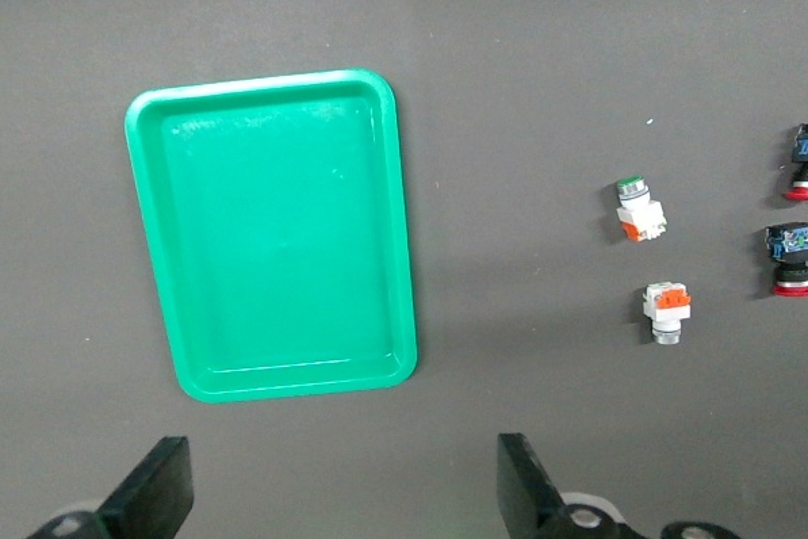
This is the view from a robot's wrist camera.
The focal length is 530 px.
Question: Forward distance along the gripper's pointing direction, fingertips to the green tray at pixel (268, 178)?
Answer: 395 mm

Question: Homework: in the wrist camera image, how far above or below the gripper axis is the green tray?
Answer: 125 mm up

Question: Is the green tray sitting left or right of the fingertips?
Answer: left

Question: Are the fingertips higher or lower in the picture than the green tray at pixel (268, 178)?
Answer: lower

